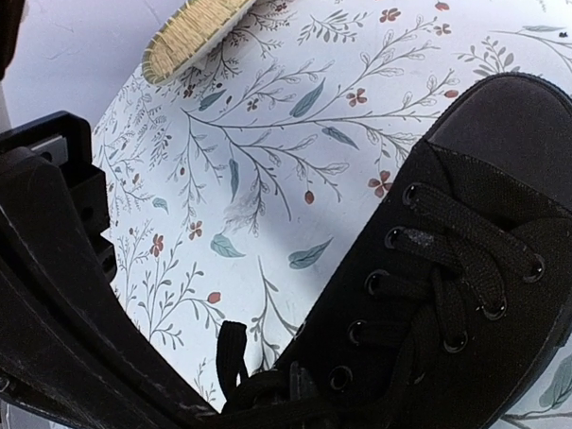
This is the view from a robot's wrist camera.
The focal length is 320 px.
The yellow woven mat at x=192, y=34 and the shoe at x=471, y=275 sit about 389mm from each other.
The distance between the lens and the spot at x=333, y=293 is 110mm.
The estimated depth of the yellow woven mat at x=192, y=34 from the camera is 340mm.
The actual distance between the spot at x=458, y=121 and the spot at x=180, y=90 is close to 296mm.
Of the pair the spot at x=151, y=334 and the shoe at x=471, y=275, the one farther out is the spot at x=151, y=334.
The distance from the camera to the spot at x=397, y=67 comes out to 175mm.
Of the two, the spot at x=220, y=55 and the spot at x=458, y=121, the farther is the spot at x=220, y=55.
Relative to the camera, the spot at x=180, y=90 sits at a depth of 317mm.
